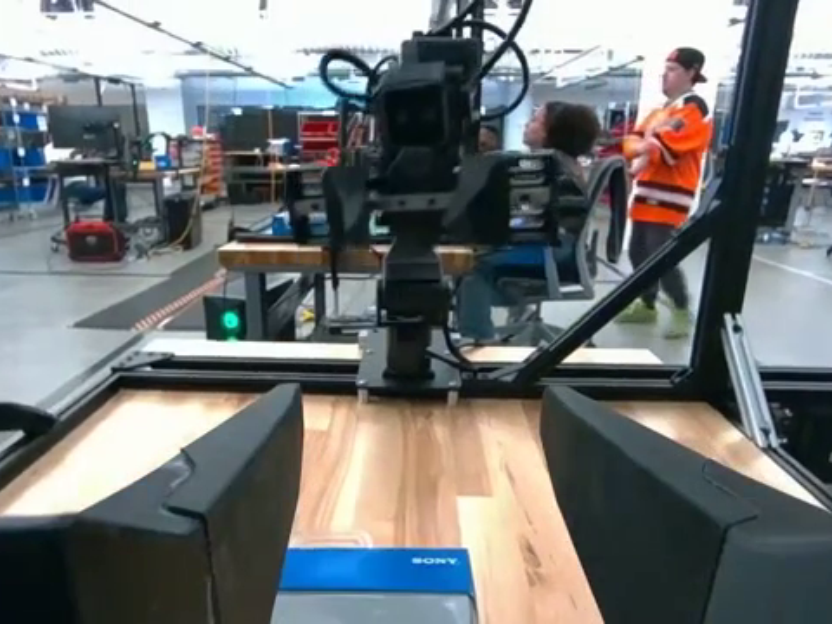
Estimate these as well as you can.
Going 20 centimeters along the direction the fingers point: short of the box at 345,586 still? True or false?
false
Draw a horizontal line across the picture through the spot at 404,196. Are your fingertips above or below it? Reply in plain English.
In the picture, the fingertips are below the spot at 404,196.
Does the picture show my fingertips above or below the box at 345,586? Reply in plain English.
In the picture, the fingertips are above the box at 345,586.
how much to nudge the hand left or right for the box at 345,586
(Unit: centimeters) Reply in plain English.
The off-center distance of the box at 345,586 from the gripper centerline is 3.3 centimeters to the left.
